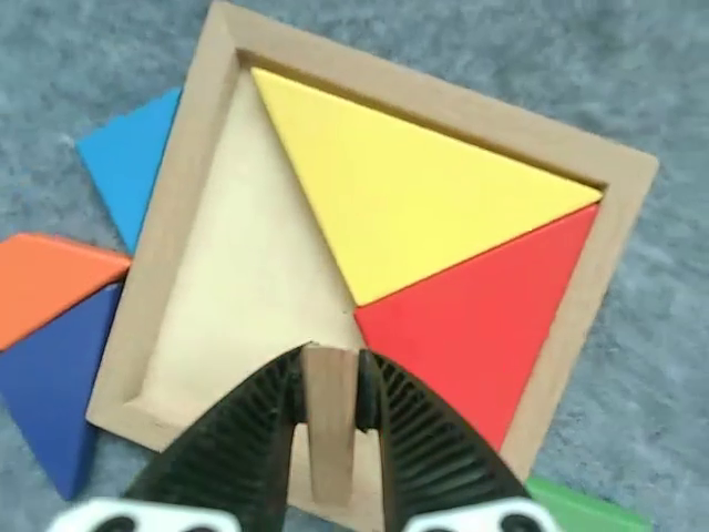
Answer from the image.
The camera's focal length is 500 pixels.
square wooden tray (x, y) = [443, 114]
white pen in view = NO
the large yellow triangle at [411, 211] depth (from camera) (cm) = 12.8
